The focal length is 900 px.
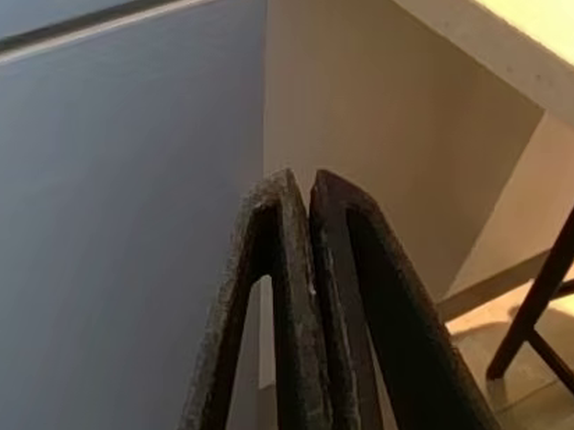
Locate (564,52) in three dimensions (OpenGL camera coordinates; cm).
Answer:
(17.0, 10.1, -57.6)

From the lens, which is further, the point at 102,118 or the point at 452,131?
the point at 452,131

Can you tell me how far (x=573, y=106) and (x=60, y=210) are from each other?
43.0 cm

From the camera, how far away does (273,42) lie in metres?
0.88

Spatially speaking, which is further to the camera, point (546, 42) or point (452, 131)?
point (452, 131)

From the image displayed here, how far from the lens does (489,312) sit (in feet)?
5.03

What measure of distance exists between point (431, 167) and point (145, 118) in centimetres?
51.8

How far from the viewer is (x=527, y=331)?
135.0 cm

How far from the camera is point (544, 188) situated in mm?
1400

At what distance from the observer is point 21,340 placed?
846mm

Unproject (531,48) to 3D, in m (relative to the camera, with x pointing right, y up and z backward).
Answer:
(0.154, 0.106, -0.589)

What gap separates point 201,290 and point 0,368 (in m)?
0.21

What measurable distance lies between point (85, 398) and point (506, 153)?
0.67 meters

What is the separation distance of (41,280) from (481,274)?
0.83 meters

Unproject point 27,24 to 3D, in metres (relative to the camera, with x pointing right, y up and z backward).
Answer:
(-0.190, 0.139, -0.653)

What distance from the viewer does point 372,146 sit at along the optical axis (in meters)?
1.09

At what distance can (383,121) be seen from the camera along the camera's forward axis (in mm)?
1075

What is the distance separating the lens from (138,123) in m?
0.77

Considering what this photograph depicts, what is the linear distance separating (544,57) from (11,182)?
1.374 ft

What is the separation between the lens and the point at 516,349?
4.579ft
